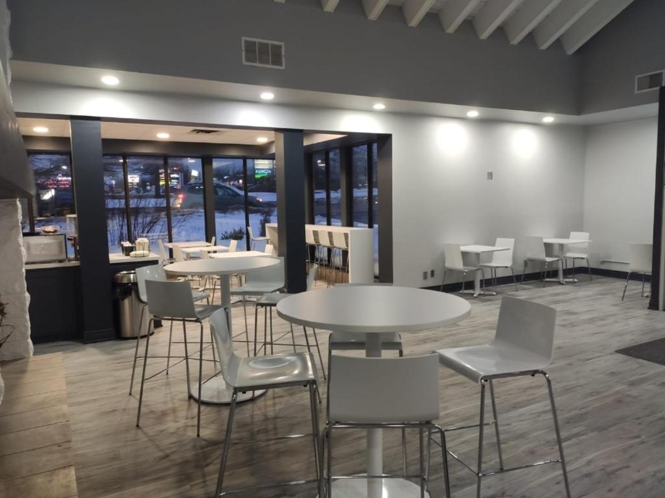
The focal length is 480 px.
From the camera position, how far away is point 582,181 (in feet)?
28.2

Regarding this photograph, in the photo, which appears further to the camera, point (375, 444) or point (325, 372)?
point (325, 372)

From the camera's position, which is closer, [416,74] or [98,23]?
[98,23]

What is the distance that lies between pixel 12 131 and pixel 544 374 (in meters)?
2.29

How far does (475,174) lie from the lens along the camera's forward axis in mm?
7437

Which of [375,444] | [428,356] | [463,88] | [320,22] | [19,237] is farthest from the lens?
[463,88]

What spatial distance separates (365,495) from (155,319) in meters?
3.76

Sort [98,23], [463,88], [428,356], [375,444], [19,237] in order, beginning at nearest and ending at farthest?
[428,356], [375,444], [19,237], [98,23], [463,88]

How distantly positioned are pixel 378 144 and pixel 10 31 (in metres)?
4.44

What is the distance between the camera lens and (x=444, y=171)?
7148 millimetres

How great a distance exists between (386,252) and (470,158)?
2015mm

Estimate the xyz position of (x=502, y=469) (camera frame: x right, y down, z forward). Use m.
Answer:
(0.86, 1.12, 2.45)

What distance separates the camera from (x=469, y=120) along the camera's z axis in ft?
24.1

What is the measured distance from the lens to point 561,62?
23.7 feet

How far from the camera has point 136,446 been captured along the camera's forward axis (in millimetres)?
2801

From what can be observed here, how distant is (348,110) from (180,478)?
16.8ft

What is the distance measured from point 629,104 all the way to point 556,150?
149 centimetres

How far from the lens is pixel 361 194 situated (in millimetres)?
9344

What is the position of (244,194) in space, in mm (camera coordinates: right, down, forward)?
(-2060, -1277, 11289)

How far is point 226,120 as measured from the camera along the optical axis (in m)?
5.70

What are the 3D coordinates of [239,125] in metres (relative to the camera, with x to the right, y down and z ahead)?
(-1.11, -1.48, 5.80)

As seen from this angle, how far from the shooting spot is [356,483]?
7.75 feet

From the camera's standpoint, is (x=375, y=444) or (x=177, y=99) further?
(x=177, y=99)
